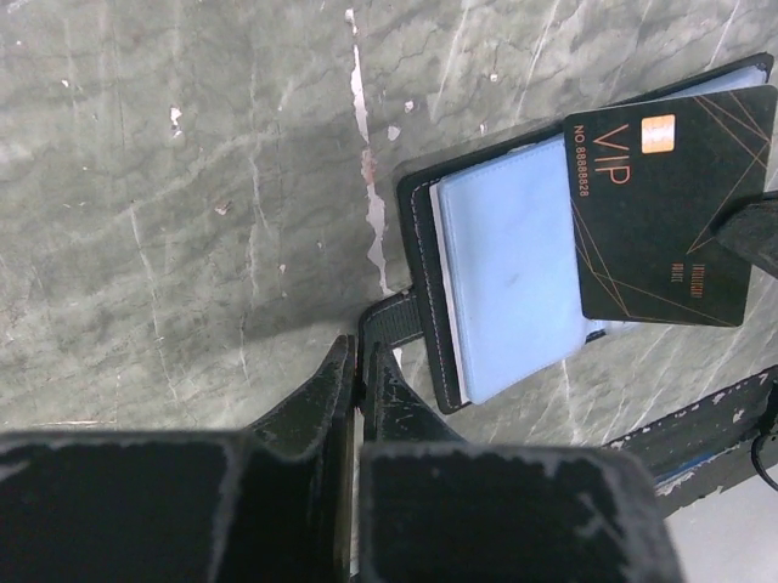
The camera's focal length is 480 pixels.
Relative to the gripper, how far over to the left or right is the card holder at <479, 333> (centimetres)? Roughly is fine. Right: 3cm.
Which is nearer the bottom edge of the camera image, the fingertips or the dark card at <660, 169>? The fingertips.
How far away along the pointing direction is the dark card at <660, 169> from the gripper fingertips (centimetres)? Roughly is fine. 4cm.
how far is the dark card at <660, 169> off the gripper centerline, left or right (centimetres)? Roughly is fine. Right: 8cm.
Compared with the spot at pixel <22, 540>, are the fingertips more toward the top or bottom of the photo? Top.
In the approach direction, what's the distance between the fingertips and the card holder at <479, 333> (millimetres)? 20mm.
